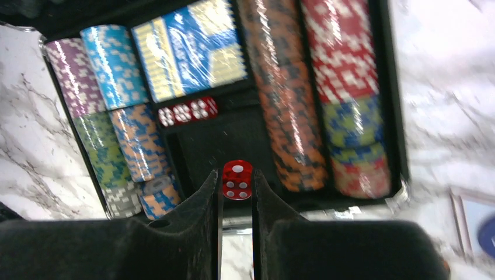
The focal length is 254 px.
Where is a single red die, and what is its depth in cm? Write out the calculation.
Pixel: (238, 182)
Edges: (236, 199), (238, 160)
Size in pixels = sqrt((238 - 236)**2 + (199 - 160)**2) = 39 px
Physical size ~ 2.2 cm
Distance = focal length * physical size / size in pixels = 254 * 2.2 / 39 = 14.3 cm
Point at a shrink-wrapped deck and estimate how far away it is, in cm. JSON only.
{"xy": [187, 53], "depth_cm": 20.9}
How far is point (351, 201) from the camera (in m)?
0.19
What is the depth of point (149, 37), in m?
0.21
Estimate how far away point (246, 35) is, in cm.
18.4
